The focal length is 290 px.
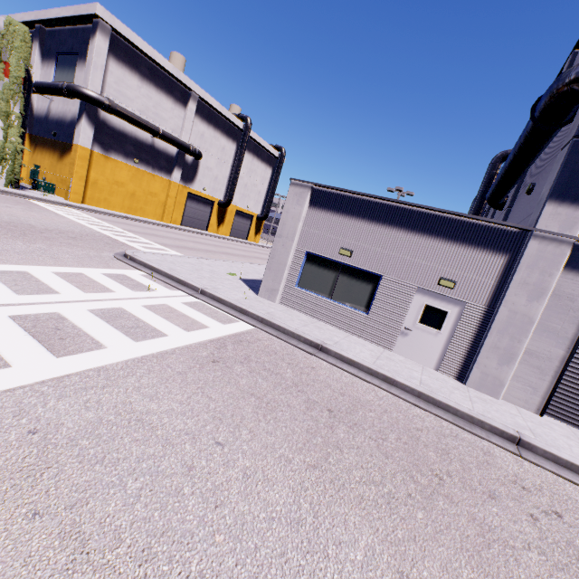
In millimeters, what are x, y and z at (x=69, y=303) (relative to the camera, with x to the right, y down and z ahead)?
(-5211, 332, 6848)

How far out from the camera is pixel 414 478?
4551 mm

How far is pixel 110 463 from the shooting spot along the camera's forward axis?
3.27m

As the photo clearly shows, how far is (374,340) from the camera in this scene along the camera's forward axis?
10.3m

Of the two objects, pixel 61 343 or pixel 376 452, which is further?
pixel 61 343

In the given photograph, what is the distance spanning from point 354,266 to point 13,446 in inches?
376

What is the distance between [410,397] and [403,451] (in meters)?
2.42

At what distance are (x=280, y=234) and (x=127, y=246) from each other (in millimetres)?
9131

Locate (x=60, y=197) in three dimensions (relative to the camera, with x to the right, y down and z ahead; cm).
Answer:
(-2130, -853, 2689)

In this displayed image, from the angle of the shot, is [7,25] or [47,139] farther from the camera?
[47,139]

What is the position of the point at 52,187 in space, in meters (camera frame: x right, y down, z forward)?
(-22.56, -9.67, 27.50)

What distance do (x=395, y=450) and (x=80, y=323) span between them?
6.70 metres

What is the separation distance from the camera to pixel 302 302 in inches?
456

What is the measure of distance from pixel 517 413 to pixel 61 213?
26.4m

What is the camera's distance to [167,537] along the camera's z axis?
272 cm

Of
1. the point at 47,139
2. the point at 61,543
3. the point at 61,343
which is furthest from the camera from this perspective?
the point at 47,139

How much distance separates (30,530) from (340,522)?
9.99ft

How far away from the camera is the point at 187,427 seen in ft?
13.6

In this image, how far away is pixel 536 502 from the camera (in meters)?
4.87

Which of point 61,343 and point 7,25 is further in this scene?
point 7,25

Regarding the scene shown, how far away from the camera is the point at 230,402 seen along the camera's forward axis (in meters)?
5.02

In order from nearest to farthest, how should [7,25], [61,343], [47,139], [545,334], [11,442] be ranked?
[11,442], [61,343], [545,334], [7,25], [47,139]

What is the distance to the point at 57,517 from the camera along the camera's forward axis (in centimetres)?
262
